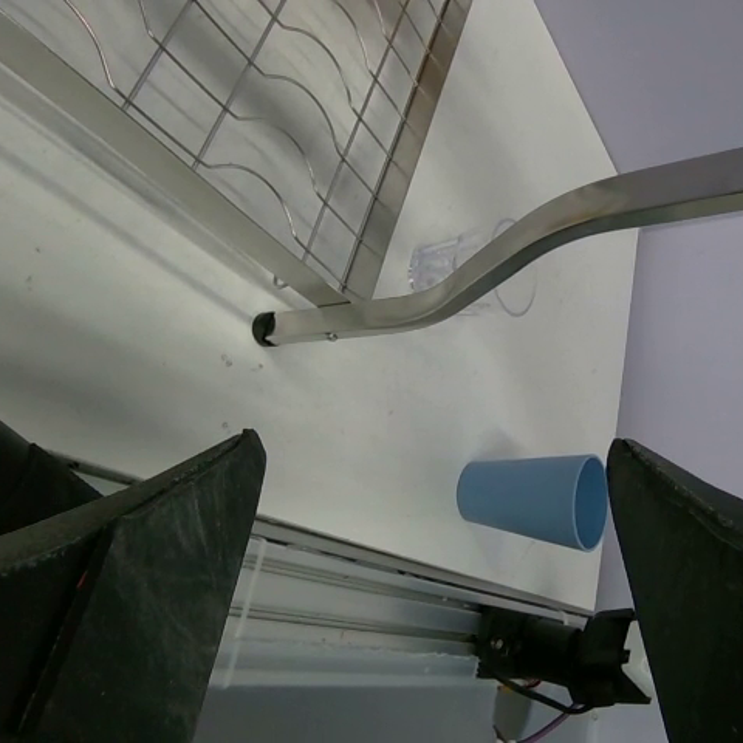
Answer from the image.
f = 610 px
If we only count the gripper's forward direction, how far is the dish rack at pixel [271, 119] from the fingertips? Answer in a sentence.
To be level with the dish rack at pixel [271, 119], the gripper must still advance 12.5 inches.
Which way should I jog the tool to line it up with the dish rack at pixel [271, 119], left or right? Answer in a sentence.
To grasp the dish rack at pixel [271, 119], the jaws have to slide left.
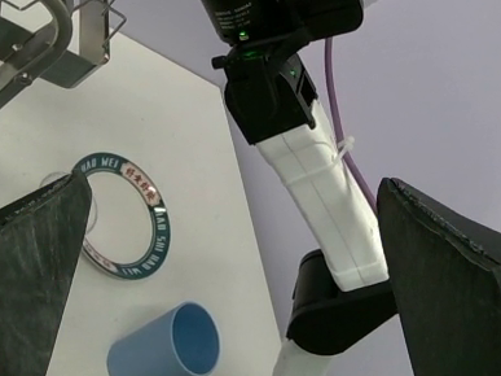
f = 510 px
If we only count the gripper's forward direction, how far is the dish rack at pixel [1, 30] from the fingertips? Answer in a sentence.
To be level with the dish rack at pixel [1, 30], the gripper must still advance 4.9 inches.
Which way should I jog the tool to line it up with the dish rack at pixel [1, 30], left or right? Answer in a sentence.
To grasp the dish rack at pixel [1, 30], the jaws have to slide left.
